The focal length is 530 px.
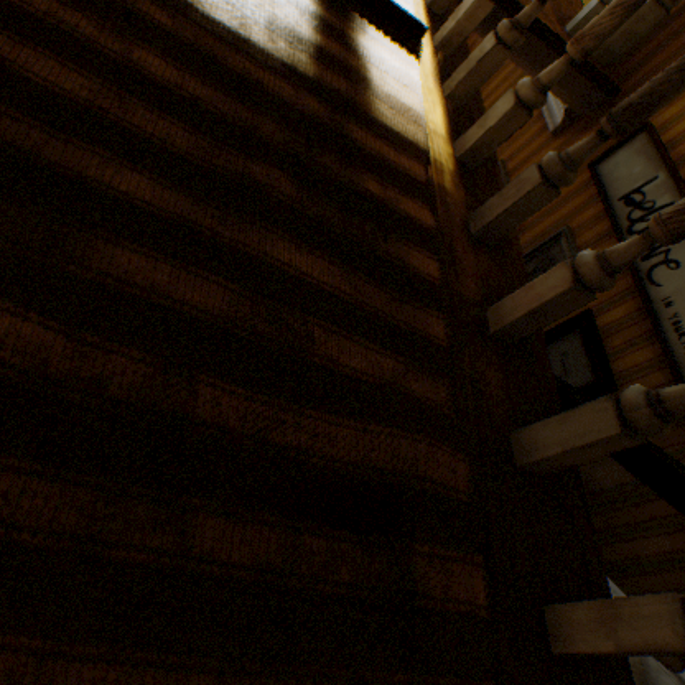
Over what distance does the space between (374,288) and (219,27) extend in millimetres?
749

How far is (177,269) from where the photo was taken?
0.81m

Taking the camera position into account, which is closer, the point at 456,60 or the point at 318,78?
the point at 318,78

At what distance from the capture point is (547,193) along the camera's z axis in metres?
1.42

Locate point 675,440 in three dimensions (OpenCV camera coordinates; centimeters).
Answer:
(165, 49, 283)

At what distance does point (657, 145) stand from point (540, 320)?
280 cm

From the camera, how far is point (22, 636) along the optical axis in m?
0.51

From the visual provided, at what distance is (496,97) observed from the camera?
5048 mm

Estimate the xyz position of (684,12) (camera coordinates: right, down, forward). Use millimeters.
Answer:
(2192, -2146, 3667)

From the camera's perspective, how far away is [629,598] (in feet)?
2.98

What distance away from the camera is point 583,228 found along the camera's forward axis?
147 inches

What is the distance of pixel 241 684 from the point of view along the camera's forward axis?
618mm

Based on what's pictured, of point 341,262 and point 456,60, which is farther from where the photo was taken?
point 456,60

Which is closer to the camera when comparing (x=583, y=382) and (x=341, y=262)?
(x=341, y=262)

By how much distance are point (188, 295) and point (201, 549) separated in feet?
1.22

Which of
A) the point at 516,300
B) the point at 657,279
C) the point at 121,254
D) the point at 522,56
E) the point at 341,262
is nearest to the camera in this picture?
the point at 121,254

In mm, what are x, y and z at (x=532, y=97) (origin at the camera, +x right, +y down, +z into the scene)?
(529, -693, 1555)

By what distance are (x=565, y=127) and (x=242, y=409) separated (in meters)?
4.25

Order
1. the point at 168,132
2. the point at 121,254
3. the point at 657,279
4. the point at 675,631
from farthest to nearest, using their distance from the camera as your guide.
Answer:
1. the point at 657,279
2. the point at 168,132
3. the point at 675,631
4. the point at 121,254

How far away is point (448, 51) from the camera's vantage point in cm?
212

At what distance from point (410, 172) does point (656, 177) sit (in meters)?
2.62

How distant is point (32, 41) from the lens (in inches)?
34.0

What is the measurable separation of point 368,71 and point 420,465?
1.24 metres
